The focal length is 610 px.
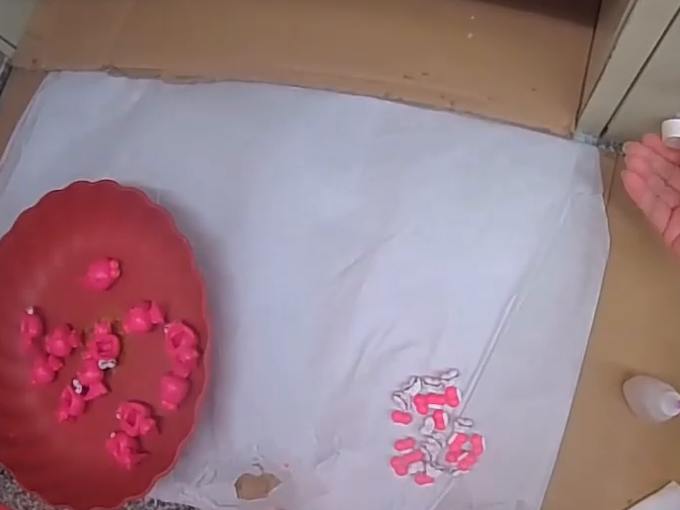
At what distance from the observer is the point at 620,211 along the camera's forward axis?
0.41 metres

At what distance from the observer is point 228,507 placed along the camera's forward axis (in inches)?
17.60

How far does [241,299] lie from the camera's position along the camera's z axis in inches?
17.92

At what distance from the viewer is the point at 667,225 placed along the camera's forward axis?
357 mm

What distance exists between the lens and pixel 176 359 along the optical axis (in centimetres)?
44.8

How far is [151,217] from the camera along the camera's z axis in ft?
1.57

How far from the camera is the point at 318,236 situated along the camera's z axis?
449 mm

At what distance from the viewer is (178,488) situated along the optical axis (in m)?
0.45
